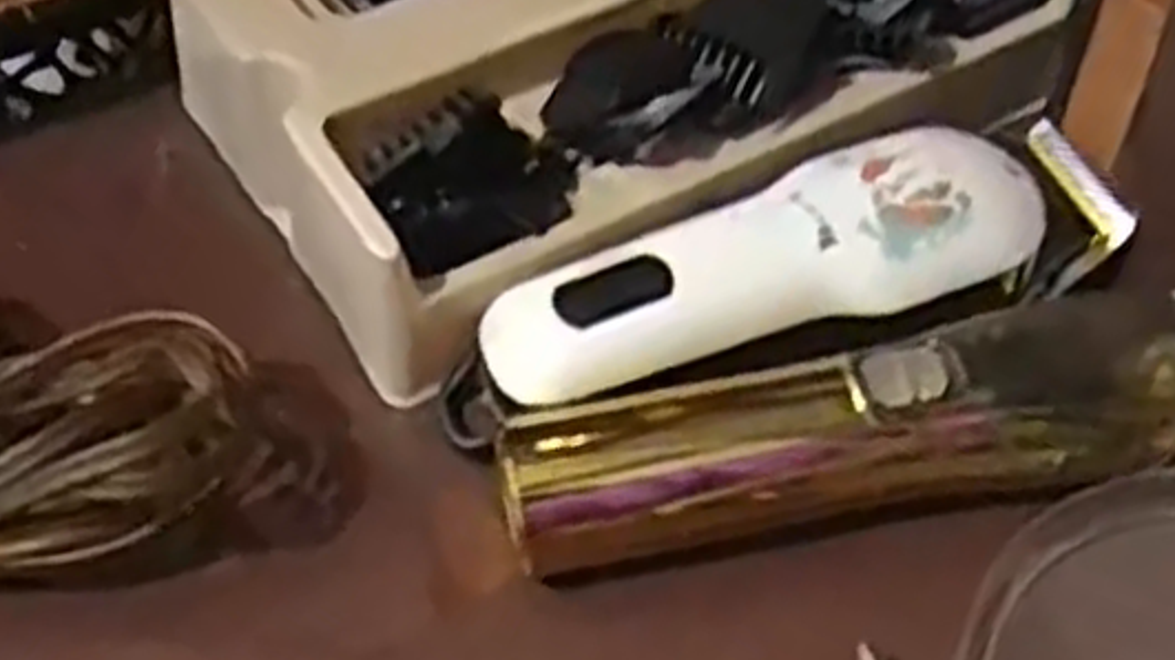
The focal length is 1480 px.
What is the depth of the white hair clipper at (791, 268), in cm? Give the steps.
Edge pixels: (441, 403), (1136, 215)
True size ≈ 18.2 cm
Size in the image = sqrt((1136 - 441)^2 + (403 - 215)^2) = 720 px
Depth = focal length * true size / size in the image = 1480 * 18.2 / 720 = 37.4 cm
